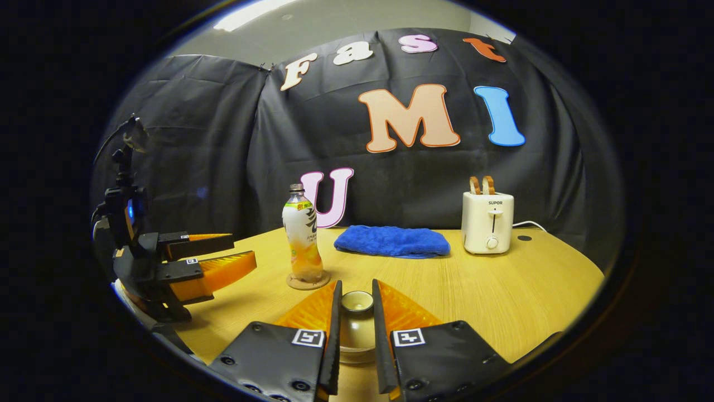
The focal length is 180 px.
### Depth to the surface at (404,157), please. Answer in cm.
69.4 cm.

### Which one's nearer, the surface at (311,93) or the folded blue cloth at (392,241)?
The folded blue cloth at (392,241).

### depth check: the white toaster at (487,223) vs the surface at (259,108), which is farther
The surface at (259,108).

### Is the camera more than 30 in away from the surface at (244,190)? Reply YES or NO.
YES.

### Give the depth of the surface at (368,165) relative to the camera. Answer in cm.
76.9 cm.

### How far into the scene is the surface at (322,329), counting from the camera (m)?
0.072 m.

